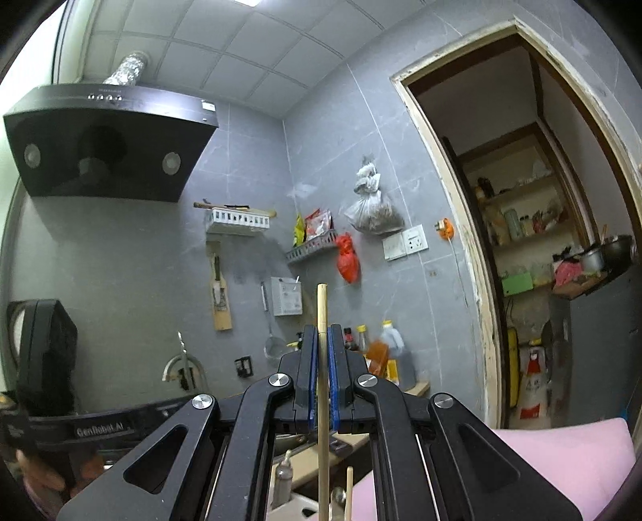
Q: Estimate the camera's range to pixel [423, 151]. A rough figure will do.
A: 0.77 meters, roughly.
Q: Report the depth value at pixel [278, 71]. A rough figure will do.
A: Close to 1.04 meters.
Q: distance camera pixel [429, 291]
A rough figure will do.
A: 0.77 meters from the camera.
Q: Tell me how much more distant pixel [230, 154] is than pixel [151, 257]. A rough figure will do.
A: Pixel [230, 154] sits 0.35 meters further back.
Q: So how far is pixel [429, 291] from pixel [423, 151]? A rough figure will do.
A: Looks like 0.51 meters.
Q: Let me know the depth of pixel [450, 304]. A rough figure will do.
A: 0.71 meters or so.
Q: If you measured straight from pixel [230, 154] to pixel [450, 304] with a ruler, what would you get? A rough figure will do.
A: Estimated: 1.17 meters.
Q: Pixel [178, 268] is how far from pixel [278, 71]? A rough figure will do.
A: About 1.16 meters apart.
